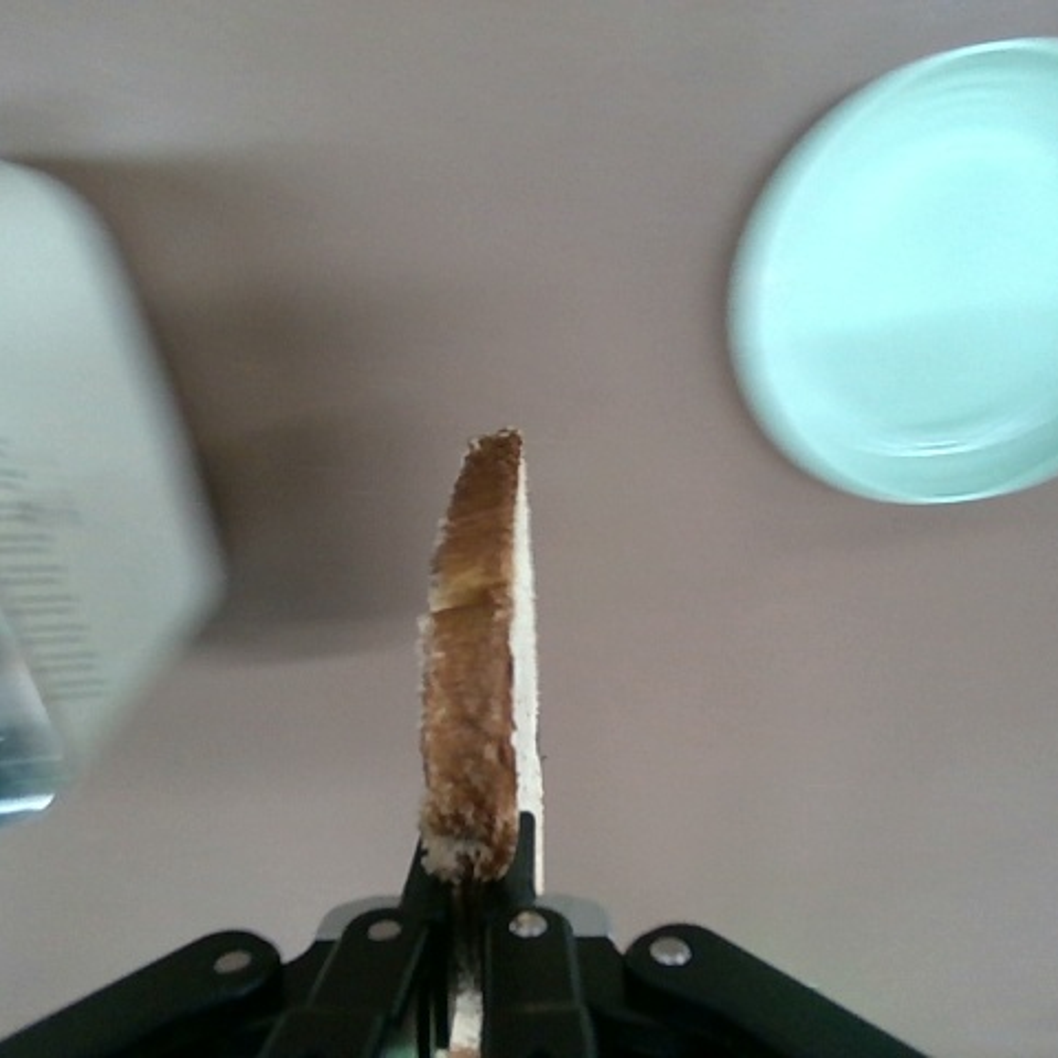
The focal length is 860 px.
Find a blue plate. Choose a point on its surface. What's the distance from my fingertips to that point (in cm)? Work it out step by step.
Where the fingertips would meet: pixel (480, 861), depth: about 16.4 cm
Blue plate: pixel (979, 274), depth: about 38.7 cm
Forward = object depth - fingertip depth = 38.7 - 16.4 = 22.3 cm
Right of the fingertips: about 21.4 cm
Down from the fingertips: about -18.3 cm
Total distance = sqrt(forward^2 + right^2 + down^2) = sqrt(22.3^2 + 21.4^2 + (-18.3)^2) = 35.9 cm
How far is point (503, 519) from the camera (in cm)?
16.6
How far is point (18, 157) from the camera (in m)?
0.39
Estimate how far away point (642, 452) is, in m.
0.44
